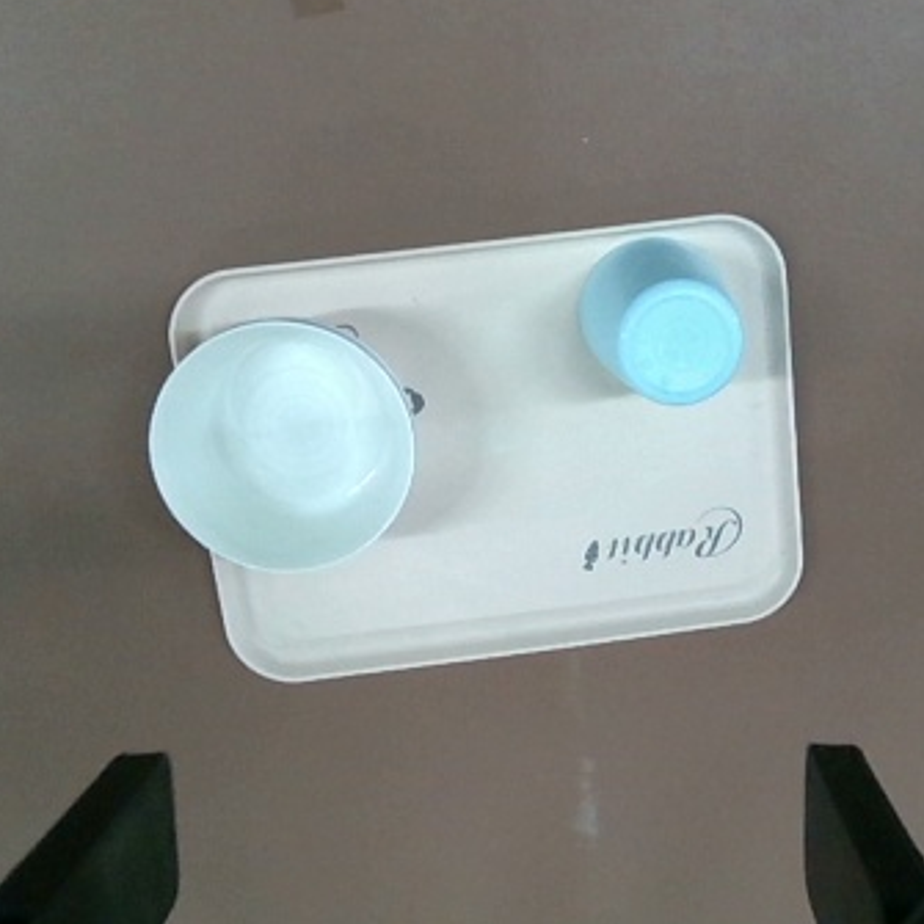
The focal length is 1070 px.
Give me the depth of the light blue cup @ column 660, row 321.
The depth is 460 millimetres.
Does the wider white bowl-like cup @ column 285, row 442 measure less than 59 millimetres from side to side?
No
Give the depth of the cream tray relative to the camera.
I'd say 568 millimetres.
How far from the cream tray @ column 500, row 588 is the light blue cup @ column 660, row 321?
The distance is about 190 millimetres.
